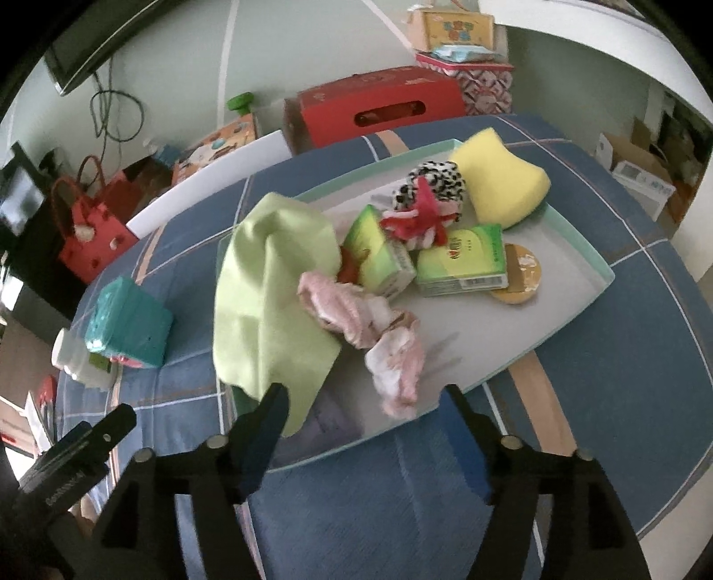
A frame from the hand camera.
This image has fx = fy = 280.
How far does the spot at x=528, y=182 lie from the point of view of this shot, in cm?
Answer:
17.5 centimeters, roughly.
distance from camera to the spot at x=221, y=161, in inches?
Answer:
It's about 16.1 inches away.
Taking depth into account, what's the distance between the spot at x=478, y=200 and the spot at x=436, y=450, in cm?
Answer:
20.2 centimeters or so.
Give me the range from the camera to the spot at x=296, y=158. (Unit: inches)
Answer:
I'd say 15.6 inches.
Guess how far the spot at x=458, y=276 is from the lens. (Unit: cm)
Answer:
It's about 17.7 centimeters away.
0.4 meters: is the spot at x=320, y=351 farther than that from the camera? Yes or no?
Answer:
no
